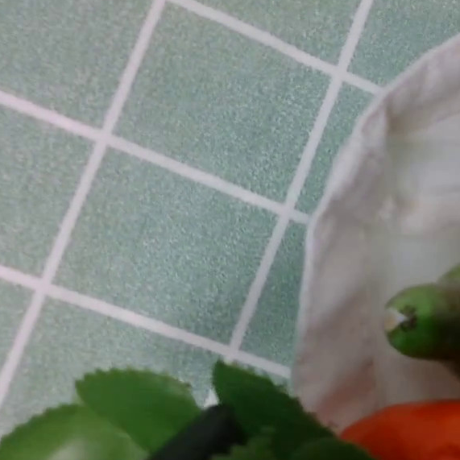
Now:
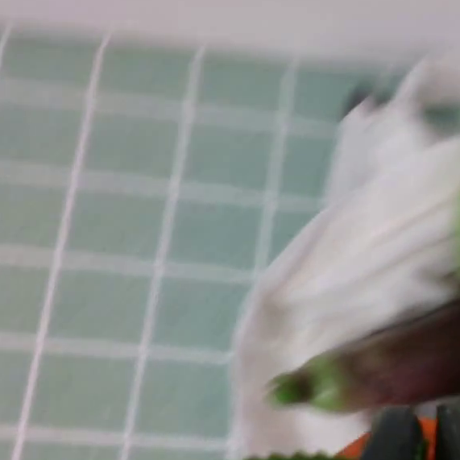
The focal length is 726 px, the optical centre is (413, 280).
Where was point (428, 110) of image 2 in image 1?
out of view
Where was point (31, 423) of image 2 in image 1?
out of view
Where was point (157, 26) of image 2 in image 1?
out of view
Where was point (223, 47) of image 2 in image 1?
out of view
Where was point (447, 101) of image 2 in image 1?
out of view
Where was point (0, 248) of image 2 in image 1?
out of view
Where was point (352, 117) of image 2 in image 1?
out of view
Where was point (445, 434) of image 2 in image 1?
on the gripper
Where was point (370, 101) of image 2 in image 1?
out of view
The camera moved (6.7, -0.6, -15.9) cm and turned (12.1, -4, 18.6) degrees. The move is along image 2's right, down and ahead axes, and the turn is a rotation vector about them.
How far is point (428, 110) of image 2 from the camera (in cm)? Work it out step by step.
In image 1: out of view, so can't triangulate
Estimated depth ≈ 38.5 cm
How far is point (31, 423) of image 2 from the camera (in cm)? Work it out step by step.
In image 1: out of view, so can't triangulate
Estimated depth ≈ 33.9 cm
